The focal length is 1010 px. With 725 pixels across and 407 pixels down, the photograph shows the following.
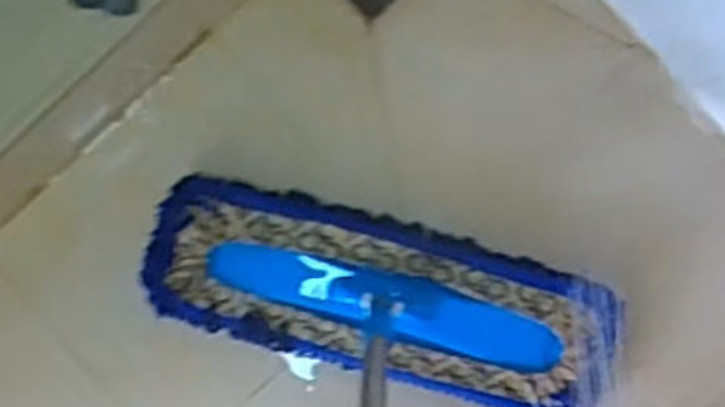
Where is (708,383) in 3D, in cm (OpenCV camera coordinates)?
(34.5, 18.0, 99.4)

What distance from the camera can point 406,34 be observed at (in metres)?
1.009

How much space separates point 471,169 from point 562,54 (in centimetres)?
14.5

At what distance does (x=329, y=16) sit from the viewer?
1.007m

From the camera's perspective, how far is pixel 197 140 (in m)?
0.996

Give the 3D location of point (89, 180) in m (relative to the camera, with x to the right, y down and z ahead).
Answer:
(-0.261, -0.022, 0.980)

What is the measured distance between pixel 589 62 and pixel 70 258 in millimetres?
544

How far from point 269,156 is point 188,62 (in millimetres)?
120

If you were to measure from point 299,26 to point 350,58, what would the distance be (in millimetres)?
59

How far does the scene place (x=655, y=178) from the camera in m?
0.991

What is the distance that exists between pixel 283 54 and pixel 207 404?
0.355 meters

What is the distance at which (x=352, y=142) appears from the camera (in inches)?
39.71

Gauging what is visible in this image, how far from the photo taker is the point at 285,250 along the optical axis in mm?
967

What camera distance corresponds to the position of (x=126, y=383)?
100.7 centimetres

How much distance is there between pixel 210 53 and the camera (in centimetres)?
99.6

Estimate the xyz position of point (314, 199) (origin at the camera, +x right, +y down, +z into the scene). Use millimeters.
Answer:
(-48, -4, 1000)

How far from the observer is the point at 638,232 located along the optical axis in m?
0.997

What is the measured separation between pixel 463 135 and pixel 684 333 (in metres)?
0.296
